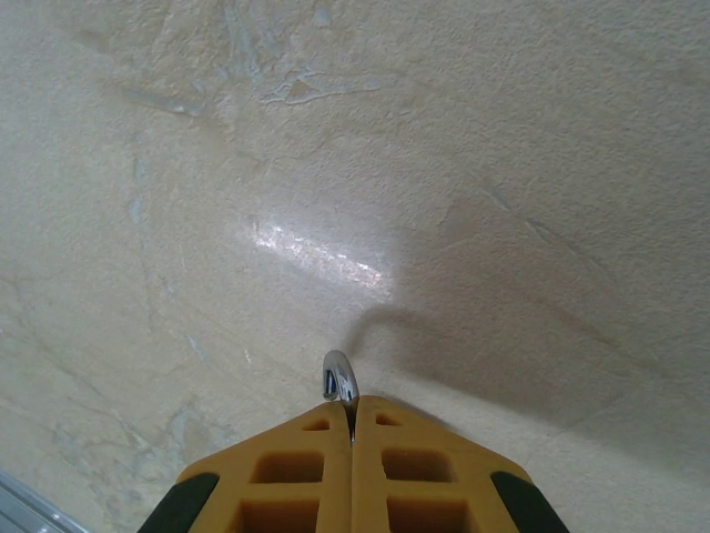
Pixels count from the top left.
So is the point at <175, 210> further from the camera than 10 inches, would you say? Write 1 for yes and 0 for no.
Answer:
0
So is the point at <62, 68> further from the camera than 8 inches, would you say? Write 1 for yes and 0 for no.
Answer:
0
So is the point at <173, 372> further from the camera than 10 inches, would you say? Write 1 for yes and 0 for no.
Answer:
0
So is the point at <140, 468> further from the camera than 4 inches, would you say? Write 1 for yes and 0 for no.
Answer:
1
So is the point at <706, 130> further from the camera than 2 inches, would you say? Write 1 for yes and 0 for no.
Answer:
1
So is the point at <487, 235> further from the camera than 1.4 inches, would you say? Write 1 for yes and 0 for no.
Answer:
1
